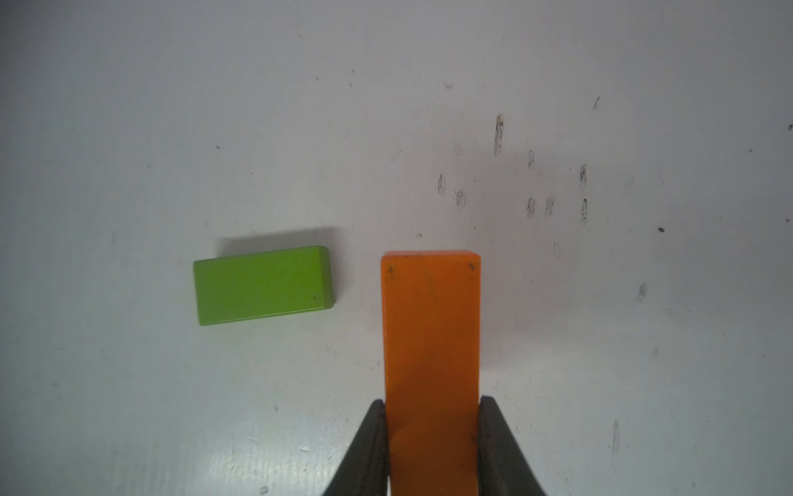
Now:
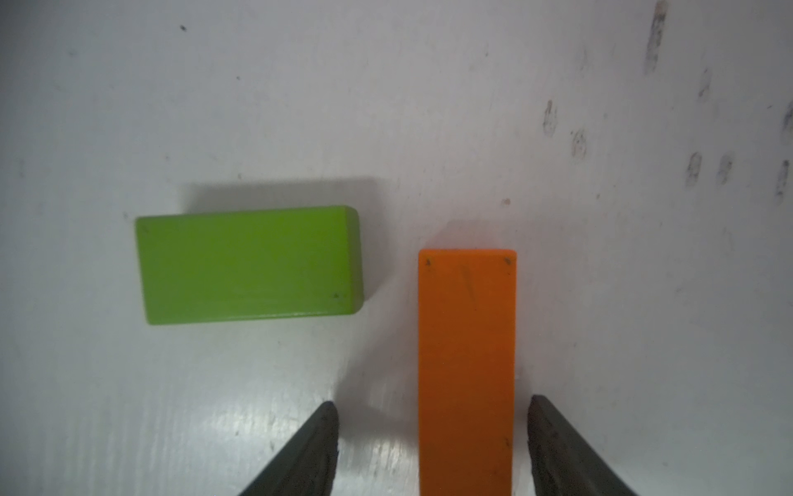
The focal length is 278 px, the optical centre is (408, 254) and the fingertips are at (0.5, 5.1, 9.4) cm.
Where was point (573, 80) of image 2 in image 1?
[453, 162]
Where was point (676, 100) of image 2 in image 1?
[515, 169]
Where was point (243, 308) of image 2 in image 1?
[259, 310]
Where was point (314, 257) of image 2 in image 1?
[301, 277]
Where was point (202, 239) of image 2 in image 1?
[233, 270]
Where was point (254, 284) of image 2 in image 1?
[265, 295]
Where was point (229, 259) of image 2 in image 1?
[249, 281]
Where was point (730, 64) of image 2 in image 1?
[543, 147]
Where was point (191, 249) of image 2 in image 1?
[226, 277]
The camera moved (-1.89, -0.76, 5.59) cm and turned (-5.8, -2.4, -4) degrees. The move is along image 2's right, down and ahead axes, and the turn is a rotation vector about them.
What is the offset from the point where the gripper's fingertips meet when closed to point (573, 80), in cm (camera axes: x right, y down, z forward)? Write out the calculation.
Match in image 1: (453, 162)
Lens distortion: small
With the camera's turn undone = (453, 162) rotated by (5.8, 2.4, 4) degrees = (475, 133)
Parallax in x = 475 - 573 = -98 px
Pixels from centre = 475 - 408 = 67 px
Depth = (focal length · move right - pixels from centre · move ahead) / parallax = (278 · (-1.89) - 67 · 5.59) / (-98) = (-525.42 - 374.53) / (-98) = -899.95 / (-98) = 9.2 cm
Right of the camera ≈ 5.4 cm
Down from the camera ≈ -5.4 cm
Offset = (right, down, depth) - fingertips = (5.4, -5.4, 9.2) - (0.5, 5.1, 9.4) = (4.9, -10.5, -0.2) cm
Between the fingers? no
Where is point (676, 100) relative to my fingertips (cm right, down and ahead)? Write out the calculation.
Match in image 1: (515, 169)
Lens distortion: small
With the camera's turn undone = (515, 169) rotated by (5.8, 2.4, 4) degrees = (540, 144)
Parallax in x = 540 - 676 = -136 px
Pixels from centre = 540 - 408 = 132 px
Depth = (focal length · move right - pixels from centre · move ahead) / parallax = (278 · (-1.89) - 132 · 5.59) / (-136) = (-525.42 - 737.88) / (-136) = -1263.3 / (-136) = 9.3 cm
Right of the camera ≈ 8.9 cm
Down from the camera ≈ -4.8 cm
Offset = (right, down, depth) - fingertips = (8.9, -4.8, 9.3) - (0.5, 5.1, 9.4) = (8.4, -9.9, -0.1) cm
Between the fingers? no
